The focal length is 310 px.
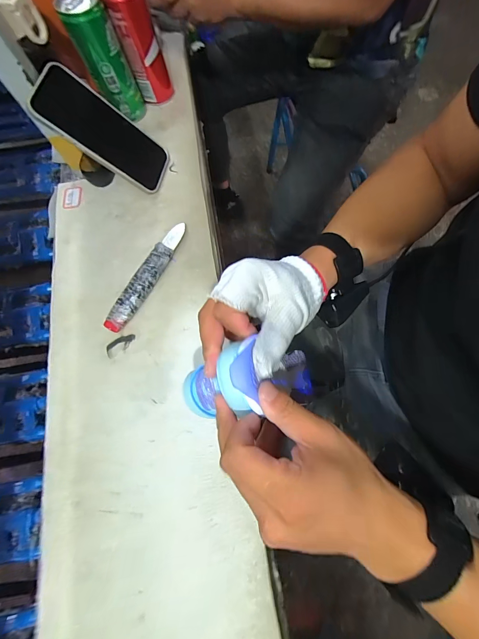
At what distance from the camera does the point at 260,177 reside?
4.342 ft

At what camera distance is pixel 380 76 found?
0.61 metres

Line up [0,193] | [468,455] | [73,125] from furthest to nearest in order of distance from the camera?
[0,193] > [73,125] > [468,455]

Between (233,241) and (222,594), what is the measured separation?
1.12 m

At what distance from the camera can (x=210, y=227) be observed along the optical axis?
451mm

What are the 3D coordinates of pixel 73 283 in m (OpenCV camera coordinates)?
(-0.215, -0.049, 0.432)

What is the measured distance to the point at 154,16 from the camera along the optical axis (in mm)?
583

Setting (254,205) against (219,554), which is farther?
(254,205)

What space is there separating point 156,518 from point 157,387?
0.14 m

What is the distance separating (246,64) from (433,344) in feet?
2.87

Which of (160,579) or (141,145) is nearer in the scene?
(160,579)

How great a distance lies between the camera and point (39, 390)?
0.47 metres

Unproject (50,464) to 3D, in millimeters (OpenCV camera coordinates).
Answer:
(-209, 162, 375)

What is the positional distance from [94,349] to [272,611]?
0.34m

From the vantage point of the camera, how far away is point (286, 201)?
2.188 feet

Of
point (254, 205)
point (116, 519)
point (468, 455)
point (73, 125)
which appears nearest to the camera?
point (468, 455)

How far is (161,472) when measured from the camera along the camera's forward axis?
354 millimetres

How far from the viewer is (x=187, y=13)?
0.52 metres

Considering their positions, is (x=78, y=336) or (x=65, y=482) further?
(x=78, y=336)

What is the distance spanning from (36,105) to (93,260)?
178mm

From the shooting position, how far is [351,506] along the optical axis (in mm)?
190

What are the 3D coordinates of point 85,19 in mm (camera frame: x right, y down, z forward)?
(-184, -365, 391)

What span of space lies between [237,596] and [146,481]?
14.4cm
